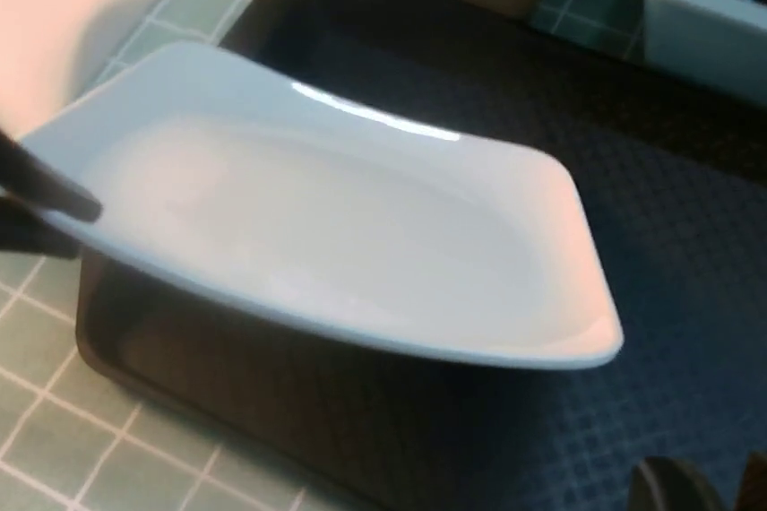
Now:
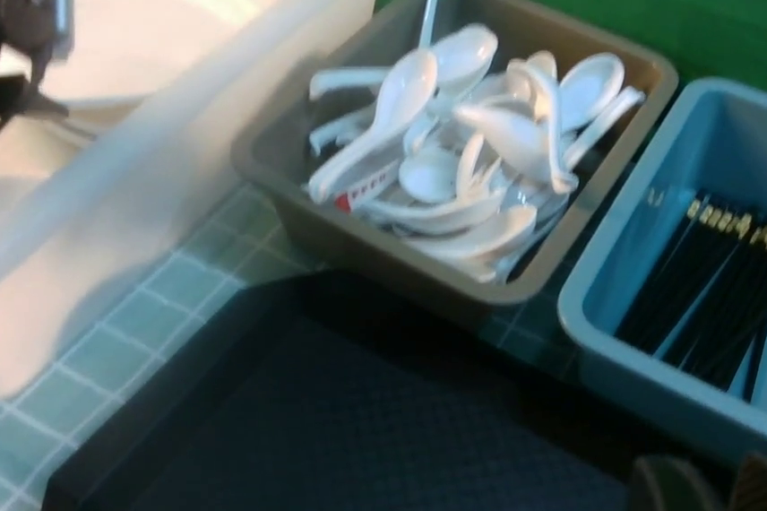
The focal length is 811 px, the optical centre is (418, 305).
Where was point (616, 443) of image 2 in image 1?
[691, 120]
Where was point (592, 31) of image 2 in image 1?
out of view
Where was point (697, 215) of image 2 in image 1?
out of view
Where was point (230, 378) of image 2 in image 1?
hidden
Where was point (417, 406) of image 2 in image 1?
[467, 107]
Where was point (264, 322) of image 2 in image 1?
[288, 33]
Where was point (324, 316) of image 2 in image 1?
[354, 26]
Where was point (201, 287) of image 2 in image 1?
[214, 10]
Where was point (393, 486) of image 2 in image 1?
hidden
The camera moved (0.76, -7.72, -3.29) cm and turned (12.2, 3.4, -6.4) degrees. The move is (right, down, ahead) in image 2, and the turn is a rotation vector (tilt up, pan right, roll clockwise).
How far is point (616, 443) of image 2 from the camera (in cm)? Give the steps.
In image 1: (691, 120)
Lens distortion: small
With the camera's turn undone = (691, 120) rotated by (-12.2, -3.4, 6.4) degrees = (642, 325)
Shift in y = 325 - 443 = -118 px
Pixels from centre = 325 - 305 = 20 px
Depth = (focal length * move down - pixels from centre * move ahead) / shift = (811 * (-7.72) - 20 * (-3.29)) / (-118) = (-6260.92 - (-65.8)) / (-118) = -6195.12 / (-118) = 52.5 cm
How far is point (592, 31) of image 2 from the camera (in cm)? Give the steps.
In image 1: out of view, so can't triangulate
Depth by eye: about 65.2 cm
